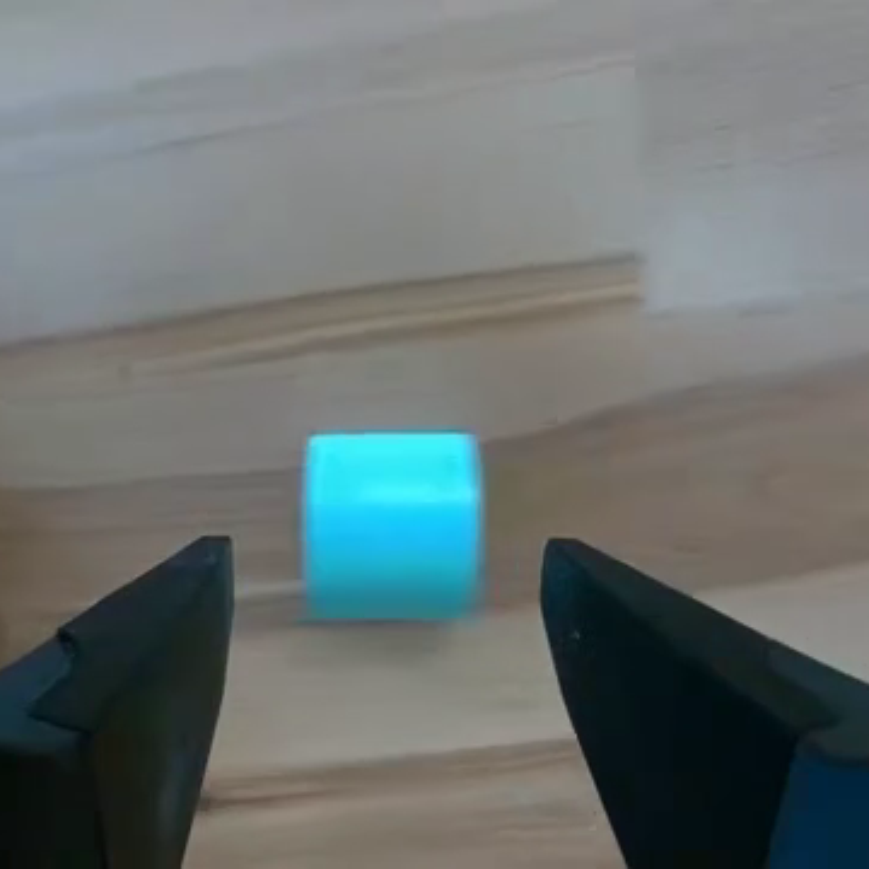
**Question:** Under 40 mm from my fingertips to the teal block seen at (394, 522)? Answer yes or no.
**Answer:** Yes

